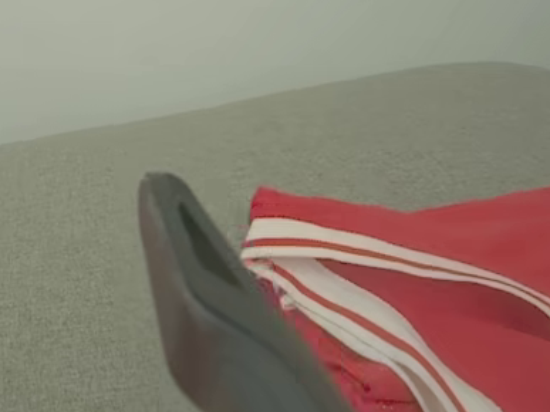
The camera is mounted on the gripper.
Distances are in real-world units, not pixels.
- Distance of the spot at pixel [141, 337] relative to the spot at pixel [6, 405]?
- It's about 6.2 cm.
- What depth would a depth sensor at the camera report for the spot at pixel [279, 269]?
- Looks like 30.6 cm.
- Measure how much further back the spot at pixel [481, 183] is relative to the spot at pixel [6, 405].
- Estimated 14.2 cm.
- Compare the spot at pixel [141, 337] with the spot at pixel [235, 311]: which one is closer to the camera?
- The spot at pixel [235, 311] sits closer.
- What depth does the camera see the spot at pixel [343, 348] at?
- The camera is 28.3 cm from the spot at pixel [343, 348].
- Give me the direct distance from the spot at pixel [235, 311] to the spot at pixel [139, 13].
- approx 55.3 cm
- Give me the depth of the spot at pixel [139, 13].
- Approximately 59.9 cm.
